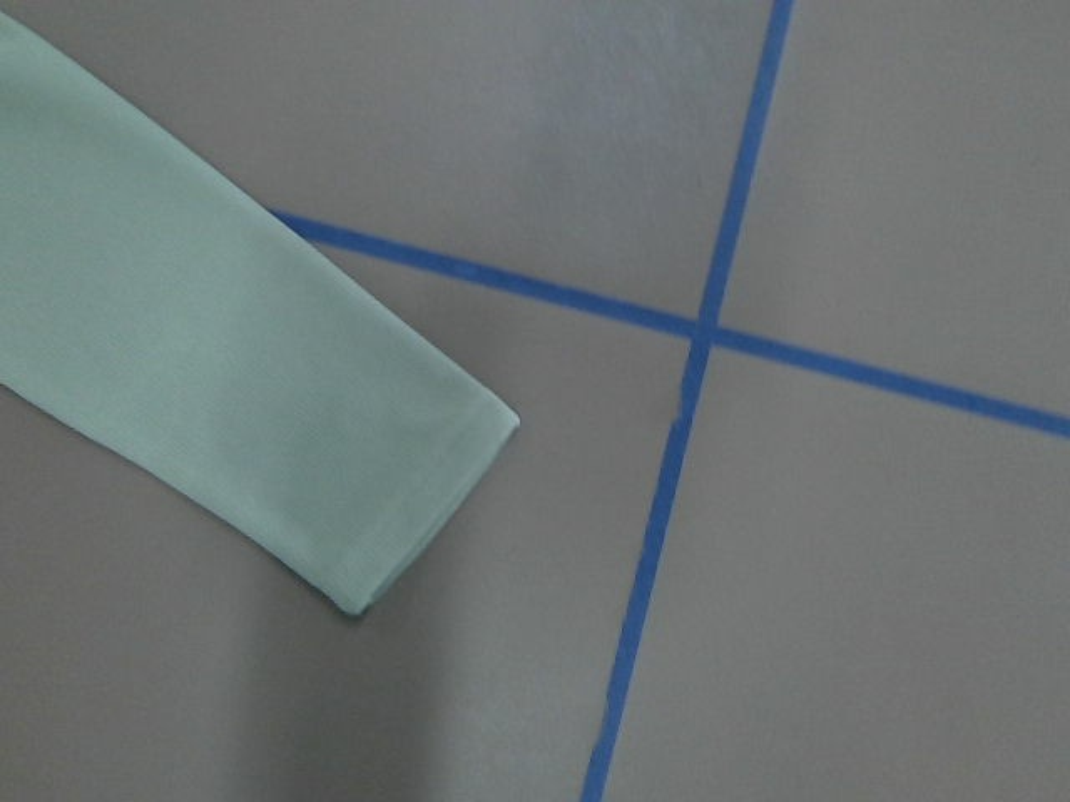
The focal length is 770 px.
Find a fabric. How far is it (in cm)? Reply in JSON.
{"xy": [318, 371], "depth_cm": 37.5}
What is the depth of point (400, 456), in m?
0.375
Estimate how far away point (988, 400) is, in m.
0.390
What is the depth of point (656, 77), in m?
0.388
